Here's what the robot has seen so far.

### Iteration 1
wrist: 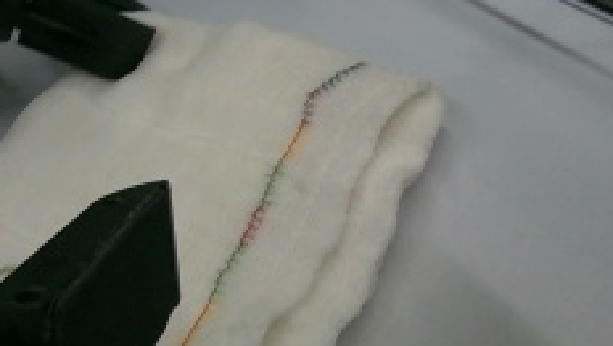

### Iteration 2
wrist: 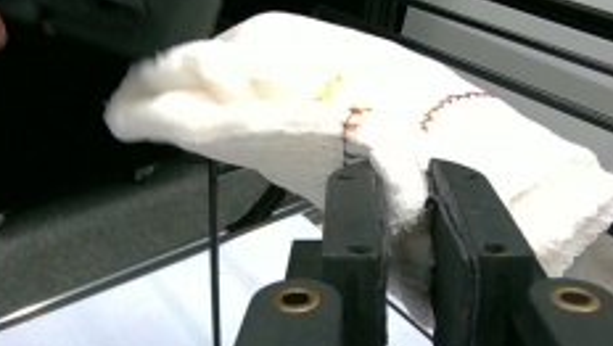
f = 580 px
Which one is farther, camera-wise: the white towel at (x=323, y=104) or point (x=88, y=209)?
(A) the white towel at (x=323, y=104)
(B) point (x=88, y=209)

(B) point (x=88, y=209)

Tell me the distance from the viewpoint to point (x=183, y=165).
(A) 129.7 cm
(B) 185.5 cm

(B) 185.5 cm

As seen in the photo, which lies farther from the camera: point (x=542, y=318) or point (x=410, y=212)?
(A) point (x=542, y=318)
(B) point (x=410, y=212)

(B) point (x=410, y=212)

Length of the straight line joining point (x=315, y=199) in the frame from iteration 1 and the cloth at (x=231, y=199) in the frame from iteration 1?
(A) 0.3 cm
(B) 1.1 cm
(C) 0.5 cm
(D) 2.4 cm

(D) 2.4 cm

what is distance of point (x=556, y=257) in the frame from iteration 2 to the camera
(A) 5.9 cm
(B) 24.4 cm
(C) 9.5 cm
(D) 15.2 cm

(C) 9.5 cm

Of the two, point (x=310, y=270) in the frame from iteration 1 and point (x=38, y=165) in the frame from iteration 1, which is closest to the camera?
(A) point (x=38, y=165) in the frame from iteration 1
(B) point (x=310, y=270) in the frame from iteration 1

(B) point (x=310, y=270) in the frame from iteration 1

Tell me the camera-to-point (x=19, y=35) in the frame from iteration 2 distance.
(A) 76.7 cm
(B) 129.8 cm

(B) 129.8 cm

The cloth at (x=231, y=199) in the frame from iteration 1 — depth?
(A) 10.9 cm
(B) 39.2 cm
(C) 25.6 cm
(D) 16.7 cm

(D) 16.7 cm

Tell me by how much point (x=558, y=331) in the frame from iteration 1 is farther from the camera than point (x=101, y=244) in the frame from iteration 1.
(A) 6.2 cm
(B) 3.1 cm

(A) 6.2 cm

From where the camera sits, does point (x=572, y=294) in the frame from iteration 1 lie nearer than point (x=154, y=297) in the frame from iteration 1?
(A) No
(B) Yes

(A) No

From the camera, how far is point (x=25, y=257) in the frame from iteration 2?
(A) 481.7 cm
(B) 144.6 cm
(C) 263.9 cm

(B) 144.6 cm

